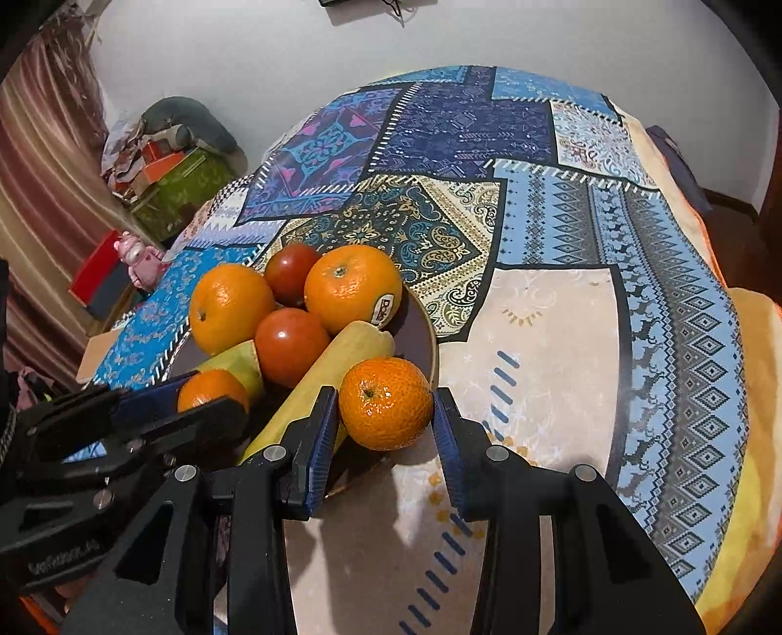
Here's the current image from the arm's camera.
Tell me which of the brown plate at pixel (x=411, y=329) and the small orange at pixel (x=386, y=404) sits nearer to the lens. The small orange
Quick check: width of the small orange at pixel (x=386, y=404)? Around 0.034m
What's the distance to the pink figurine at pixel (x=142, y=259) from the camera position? Around 0.715m
